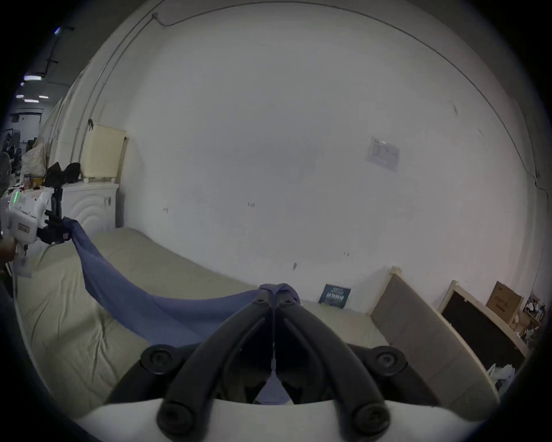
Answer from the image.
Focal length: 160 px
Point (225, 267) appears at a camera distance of 99.6 centimeters.
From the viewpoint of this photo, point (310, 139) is 81.9 centimeters away.
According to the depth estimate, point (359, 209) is 83.4 centimeters from the camera.
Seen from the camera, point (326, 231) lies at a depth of 88.0 centimeters.
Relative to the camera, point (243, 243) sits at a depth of 95.7 centimeters.
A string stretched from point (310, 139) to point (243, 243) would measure 71.1 centimeters.
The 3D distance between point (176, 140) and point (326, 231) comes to 117.7 centimeters.
